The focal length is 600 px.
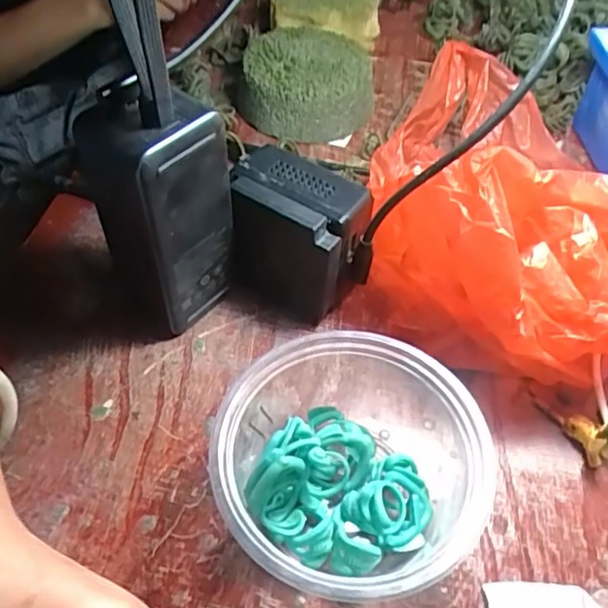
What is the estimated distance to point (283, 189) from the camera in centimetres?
33.0

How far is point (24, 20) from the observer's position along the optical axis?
0.558 meters

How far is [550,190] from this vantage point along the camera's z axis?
282 mm

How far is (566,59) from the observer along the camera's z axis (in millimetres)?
521

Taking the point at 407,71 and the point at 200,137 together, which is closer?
the point at 200,137

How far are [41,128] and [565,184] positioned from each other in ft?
1.977

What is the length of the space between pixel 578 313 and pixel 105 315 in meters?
0.262

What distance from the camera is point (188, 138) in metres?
0.269

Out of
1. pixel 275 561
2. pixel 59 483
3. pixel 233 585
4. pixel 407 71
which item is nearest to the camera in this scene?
pixel 275 561

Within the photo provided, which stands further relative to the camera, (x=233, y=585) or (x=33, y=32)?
(x=33, y=32)

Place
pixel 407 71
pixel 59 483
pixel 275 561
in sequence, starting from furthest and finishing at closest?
pixel 407 71 > pixel 59 483 > pixel 275 561

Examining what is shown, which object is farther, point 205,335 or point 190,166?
point 205,335

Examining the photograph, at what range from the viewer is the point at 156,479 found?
0.994 feet

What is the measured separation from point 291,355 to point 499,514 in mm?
130

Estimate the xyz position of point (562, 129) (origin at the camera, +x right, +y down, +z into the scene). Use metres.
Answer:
(0.218, -0.147, 0.503)

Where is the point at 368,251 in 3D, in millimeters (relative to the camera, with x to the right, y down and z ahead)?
(35, -29, 326)

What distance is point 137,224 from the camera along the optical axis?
29.2 centimetres

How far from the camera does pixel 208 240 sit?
0.323 metres

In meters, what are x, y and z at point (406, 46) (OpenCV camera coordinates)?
(0.097, -0.243, 0.561)

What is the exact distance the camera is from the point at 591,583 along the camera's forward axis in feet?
0.912

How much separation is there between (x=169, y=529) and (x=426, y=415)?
0.475ft

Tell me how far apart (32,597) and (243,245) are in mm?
207

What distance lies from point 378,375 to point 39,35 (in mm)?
492
